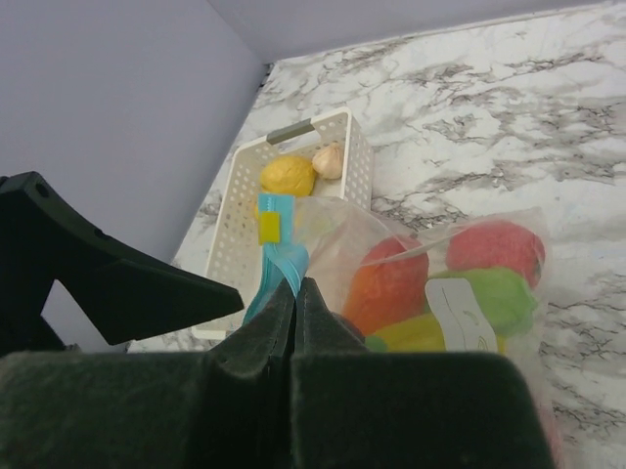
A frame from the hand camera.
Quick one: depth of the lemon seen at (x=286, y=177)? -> around 537 mm
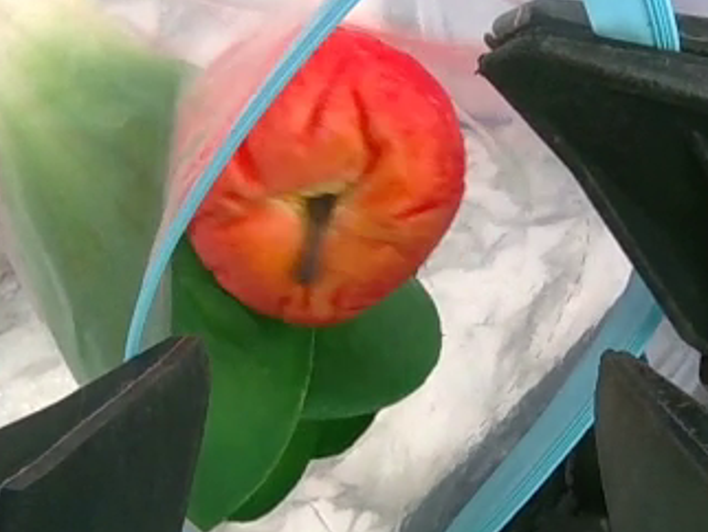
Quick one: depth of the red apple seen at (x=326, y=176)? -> around 176 mm
